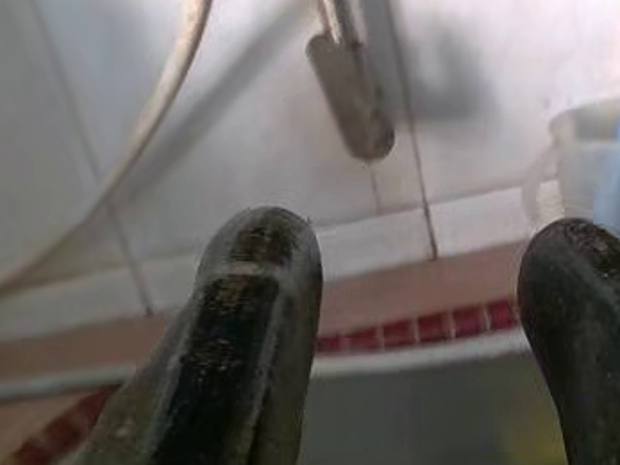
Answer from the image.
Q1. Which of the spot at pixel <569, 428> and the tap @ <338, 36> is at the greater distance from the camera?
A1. tap @ <338, 36>

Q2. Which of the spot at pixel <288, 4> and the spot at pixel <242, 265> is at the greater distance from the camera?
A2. spot at pixel <288, 4>

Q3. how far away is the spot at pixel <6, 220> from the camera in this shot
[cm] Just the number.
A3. 44.6

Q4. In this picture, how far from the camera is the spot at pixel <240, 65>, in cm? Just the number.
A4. 40.3

